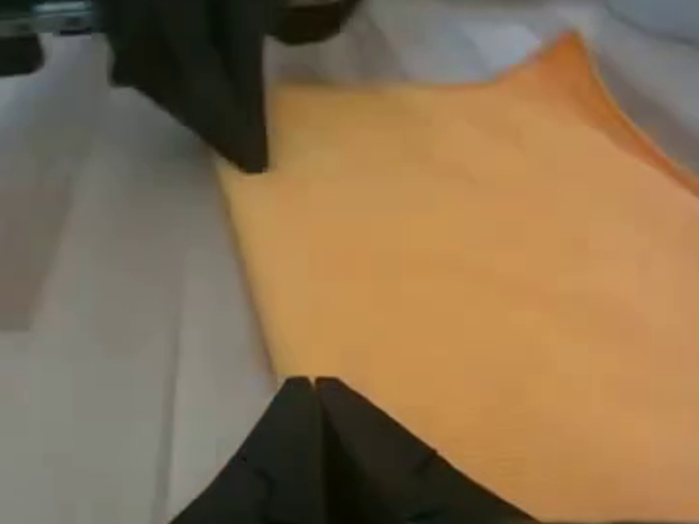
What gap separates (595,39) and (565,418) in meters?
0.34

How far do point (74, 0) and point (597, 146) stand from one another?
0.23 metres

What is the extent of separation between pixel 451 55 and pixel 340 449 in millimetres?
354

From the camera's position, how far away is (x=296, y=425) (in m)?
0.08

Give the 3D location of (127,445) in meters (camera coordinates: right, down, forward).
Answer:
(-0.055, 0.045, 0.147)

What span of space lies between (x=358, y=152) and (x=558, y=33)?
0.24m

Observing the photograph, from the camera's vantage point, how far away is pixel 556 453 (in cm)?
16.3

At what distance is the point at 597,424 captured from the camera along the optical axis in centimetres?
17.3

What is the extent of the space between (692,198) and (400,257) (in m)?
0.13

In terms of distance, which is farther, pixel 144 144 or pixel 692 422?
pixel 144 144

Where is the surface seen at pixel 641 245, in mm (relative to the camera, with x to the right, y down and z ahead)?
(102, -5, 241)

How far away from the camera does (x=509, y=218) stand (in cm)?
24.8

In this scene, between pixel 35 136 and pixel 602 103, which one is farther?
pixel 602 103

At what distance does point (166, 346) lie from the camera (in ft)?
0.57

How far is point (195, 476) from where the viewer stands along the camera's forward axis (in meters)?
0.14

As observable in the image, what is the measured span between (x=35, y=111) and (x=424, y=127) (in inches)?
7.15

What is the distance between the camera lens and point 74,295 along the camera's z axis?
7.30 inches

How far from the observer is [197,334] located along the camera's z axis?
18.0 centimetres

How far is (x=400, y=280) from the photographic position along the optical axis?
0.21 meters

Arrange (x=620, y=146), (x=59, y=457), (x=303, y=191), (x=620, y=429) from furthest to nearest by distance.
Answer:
(x=620, y=146), (x=303, y=191), (x=620, y=429), (x=59, y=457)

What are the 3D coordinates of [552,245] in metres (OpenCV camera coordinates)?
(0.070, -0.005, 0.235)

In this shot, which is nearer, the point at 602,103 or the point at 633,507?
the point at 633,507

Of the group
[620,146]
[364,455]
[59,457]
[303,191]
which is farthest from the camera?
[620,146]
